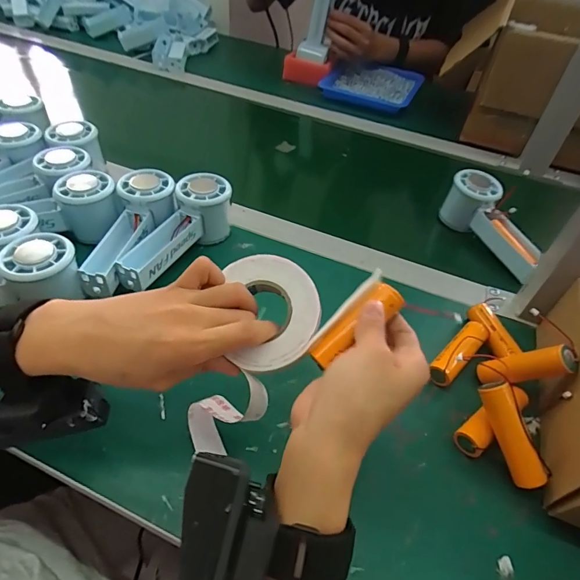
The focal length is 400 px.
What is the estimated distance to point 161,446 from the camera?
29.5 centimetres

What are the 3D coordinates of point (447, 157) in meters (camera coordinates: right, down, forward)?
(0.265, -0.224, 0.678)

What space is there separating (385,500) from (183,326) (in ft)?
0.596

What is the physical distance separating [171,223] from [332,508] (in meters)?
0.319

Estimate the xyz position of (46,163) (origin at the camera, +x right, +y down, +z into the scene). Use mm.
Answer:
(-260, -135, 429)

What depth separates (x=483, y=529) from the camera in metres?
0.272

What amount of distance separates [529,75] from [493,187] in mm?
225

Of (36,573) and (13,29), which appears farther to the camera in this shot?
(13,29)

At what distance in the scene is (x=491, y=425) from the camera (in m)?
0.294

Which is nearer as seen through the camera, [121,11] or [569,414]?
[569,414]

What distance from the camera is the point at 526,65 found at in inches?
22.40

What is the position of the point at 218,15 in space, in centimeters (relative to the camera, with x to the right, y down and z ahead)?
(-17.5, -66.9, 98.3)

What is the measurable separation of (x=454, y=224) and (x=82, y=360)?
452 mm

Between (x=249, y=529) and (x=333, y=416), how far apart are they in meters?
0.063

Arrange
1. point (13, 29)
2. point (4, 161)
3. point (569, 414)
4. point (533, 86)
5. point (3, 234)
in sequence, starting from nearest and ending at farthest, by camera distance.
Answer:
1. point (569, 414)
2. point (3, 234)
3. point (4, 161)
4. point (533, 86)
5. point (13, 29)

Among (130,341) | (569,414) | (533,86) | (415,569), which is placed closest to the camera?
(130,341)

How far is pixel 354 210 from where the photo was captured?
1042 millimetres

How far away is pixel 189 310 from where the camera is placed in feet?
0.796

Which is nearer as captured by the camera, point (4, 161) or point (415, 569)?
point (415, 569)

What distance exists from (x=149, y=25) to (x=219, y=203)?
722mm

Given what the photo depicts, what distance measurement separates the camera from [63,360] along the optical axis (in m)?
0.234

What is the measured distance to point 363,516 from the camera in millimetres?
268

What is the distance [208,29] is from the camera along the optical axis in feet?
3.066
